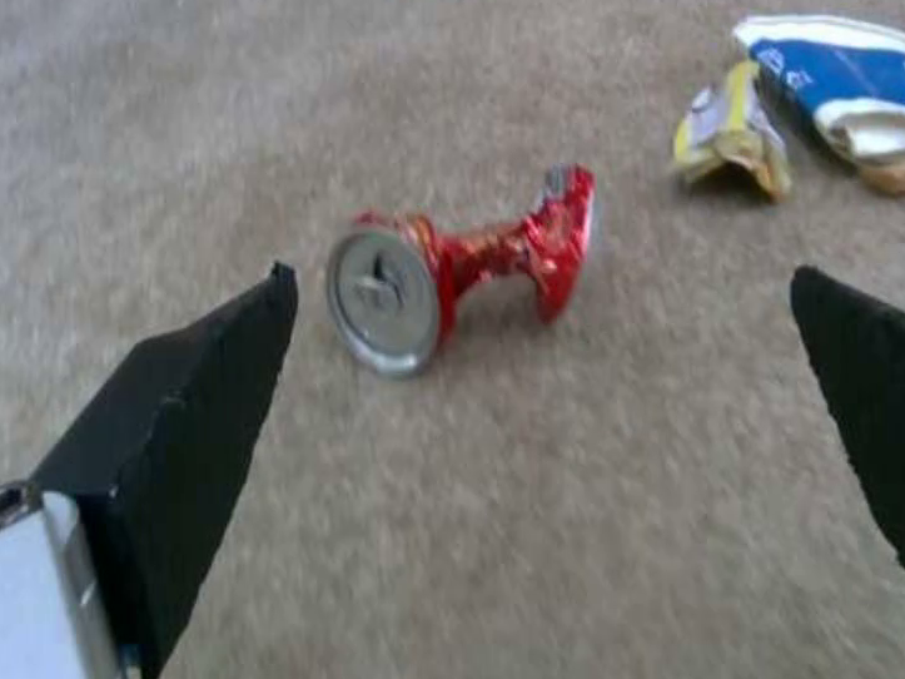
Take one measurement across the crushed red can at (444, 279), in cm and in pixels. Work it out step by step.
Actual size ≈ 12.0 cm
Edge pixels: (329, 308), (591, 243)
Apparent size = √((591 - 329)² + (308 - 243)²) = 270 px
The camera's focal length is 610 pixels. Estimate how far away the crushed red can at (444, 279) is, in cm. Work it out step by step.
Distance = focal length × actual size / apparent size = 610 × 12.0 / 270 = 27.1 cm
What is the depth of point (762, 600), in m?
0.222
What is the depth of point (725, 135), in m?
0.332
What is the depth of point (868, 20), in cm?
49.6
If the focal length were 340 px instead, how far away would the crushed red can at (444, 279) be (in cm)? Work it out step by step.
Distance = focal length × actual size / apparent size = 340 × 12.0 / 270 = 15.1 cm
